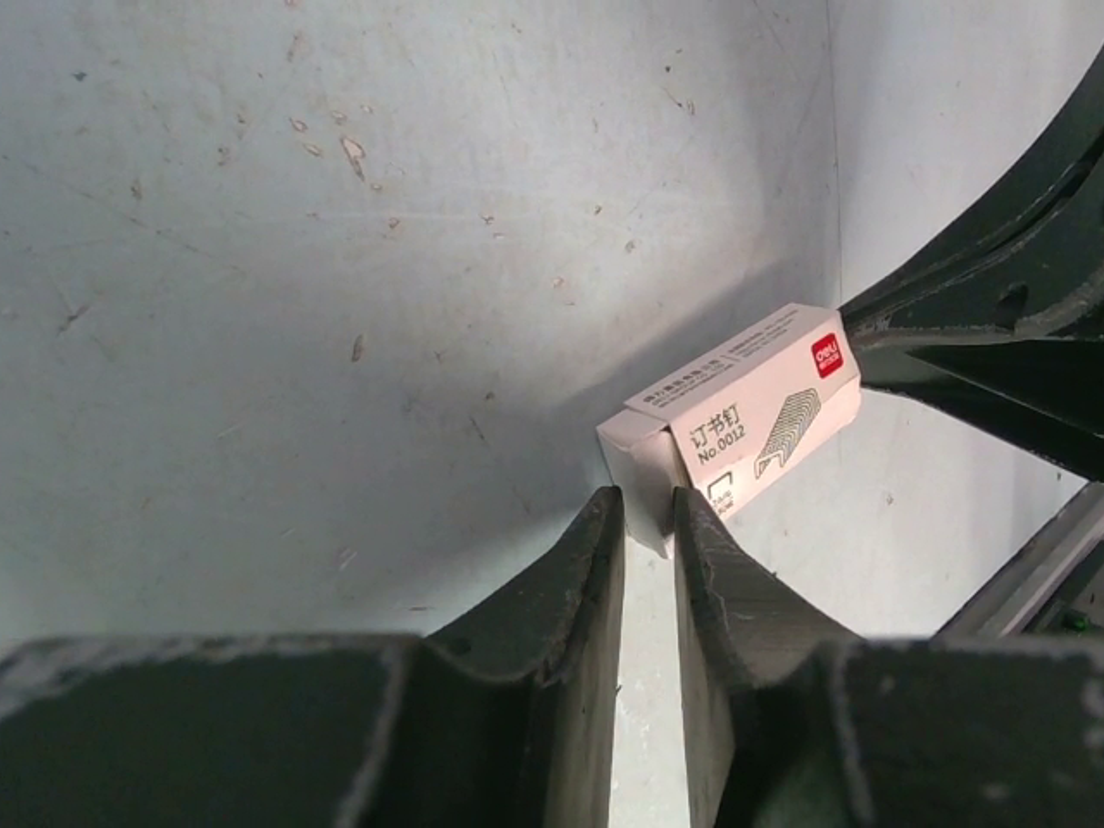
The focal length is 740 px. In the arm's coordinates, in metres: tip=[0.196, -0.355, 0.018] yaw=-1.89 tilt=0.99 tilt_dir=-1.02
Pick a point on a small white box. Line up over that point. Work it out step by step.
Small white box: at (713, 432)
Going straight down, the gripper lands at: (646, 504)
Error right in the image ≈ 0.012 m
Error up in the image ≈ 0.014 m
Image right, in the arm's axes = (cos(yaw), sin(yaw)) = (cos(-1.89), sin(-1.89)) = (-0.314, -0.949)
Image up, in the arm's axes = (-sin(yaw), cos(yaw)) = (0.949, -0.314)
Move = error right × image right + error up × image up = 0.012 × (-0.314, -0.949) + 0.014 × (0.949, -0.314) = (0.010, -0.016) m
Target = tip + move = (0.196, -0.355) + (0.010, -0.016) = (0.206, -0.371) m
Distance to move = √(0.010² + (-0.016)²) = 0.019 m
Lined up before moving (within 0.02 m)? 0.019 < 0.02, so yes
